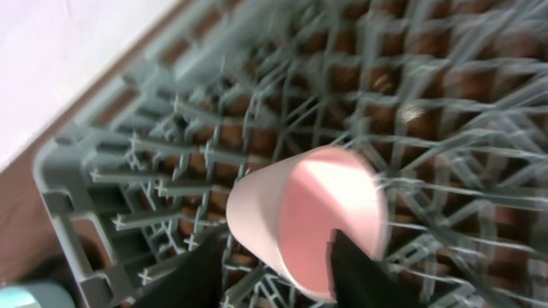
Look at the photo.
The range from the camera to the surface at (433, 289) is 23.4 centimetres.
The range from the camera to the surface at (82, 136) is 28.1 centimetres.
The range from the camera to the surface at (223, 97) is 31.3 centimetres.
